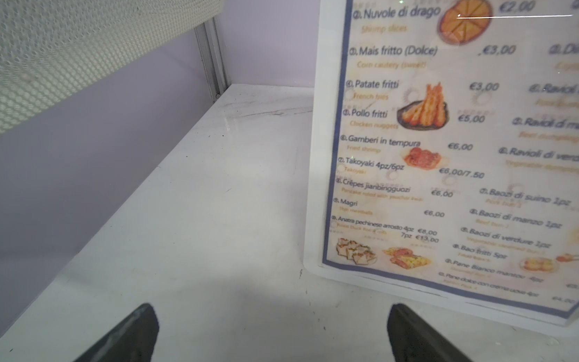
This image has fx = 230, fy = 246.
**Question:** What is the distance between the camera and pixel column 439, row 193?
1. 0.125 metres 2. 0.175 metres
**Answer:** 1.

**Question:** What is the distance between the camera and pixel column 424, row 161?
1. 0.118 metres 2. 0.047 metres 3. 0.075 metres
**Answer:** 1.

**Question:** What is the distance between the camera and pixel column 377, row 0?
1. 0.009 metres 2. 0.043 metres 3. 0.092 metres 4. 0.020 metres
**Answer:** 3.

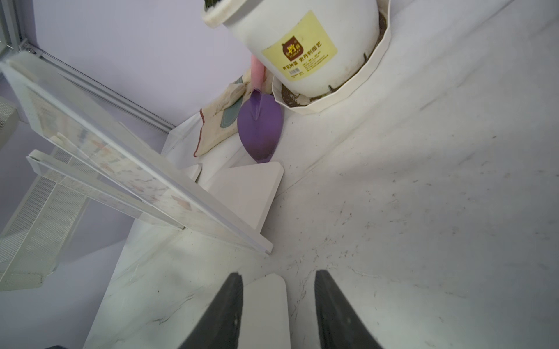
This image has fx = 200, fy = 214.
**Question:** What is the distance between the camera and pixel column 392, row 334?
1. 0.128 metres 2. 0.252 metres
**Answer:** 1.

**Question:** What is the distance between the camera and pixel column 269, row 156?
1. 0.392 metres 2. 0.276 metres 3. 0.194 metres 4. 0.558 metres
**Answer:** 2.

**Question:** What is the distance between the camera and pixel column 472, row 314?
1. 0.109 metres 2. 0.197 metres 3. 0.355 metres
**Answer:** 1.

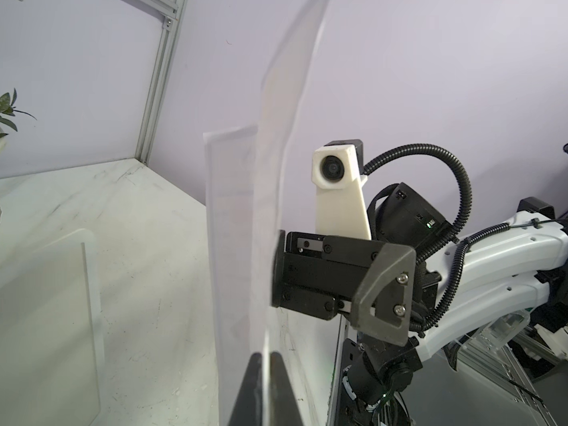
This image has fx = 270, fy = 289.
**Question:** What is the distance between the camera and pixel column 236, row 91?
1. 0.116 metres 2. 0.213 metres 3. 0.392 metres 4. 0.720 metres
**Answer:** 4.

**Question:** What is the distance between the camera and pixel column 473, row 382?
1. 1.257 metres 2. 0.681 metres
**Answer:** 2.

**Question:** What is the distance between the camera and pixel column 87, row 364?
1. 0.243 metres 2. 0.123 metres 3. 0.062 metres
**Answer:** 1.

